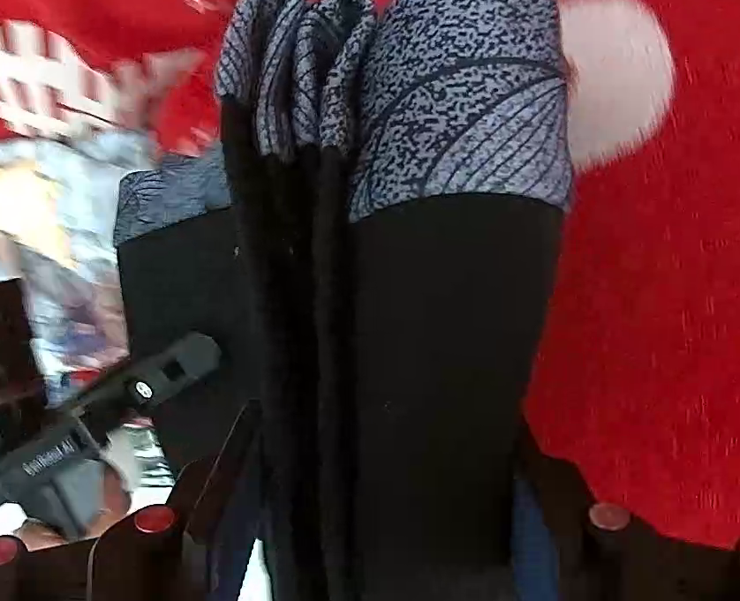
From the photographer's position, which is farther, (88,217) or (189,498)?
(88,217)

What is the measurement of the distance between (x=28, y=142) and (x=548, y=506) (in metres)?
0.941

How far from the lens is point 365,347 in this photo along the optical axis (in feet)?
0.354

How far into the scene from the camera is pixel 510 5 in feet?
0.331

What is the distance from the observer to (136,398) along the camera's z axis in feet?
0.774

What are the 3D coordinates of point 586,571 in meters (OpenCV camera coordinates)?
(0.033, 0.042, 0.072)

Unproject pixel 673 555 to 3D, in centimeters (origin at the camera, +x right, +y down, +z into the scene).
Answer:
(4.4, 3.8, 6.5)

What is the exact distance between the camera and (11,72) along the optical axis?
1.778 ft

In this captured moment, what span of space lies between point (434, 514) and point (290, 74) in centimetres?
9.7

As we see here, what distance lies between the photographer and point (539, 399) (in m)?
0.195

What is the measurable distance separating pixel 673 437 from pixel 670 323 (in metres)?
0.036

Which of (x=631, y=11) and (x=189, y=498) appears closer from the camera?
(x=189, y=498)

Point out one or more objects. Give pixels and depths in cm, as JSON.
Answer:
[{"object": "pants", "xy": [433, 379], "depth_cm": 10.4}]

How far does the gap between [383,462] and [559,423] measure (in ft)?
0.343

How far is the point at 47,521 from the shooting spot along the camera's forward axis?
240 mm

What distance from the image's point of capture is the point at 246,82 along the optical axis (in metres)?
0.105

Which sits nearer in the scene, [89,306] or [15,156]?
[15,156]

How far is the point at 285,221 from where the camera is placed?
4.41 inches
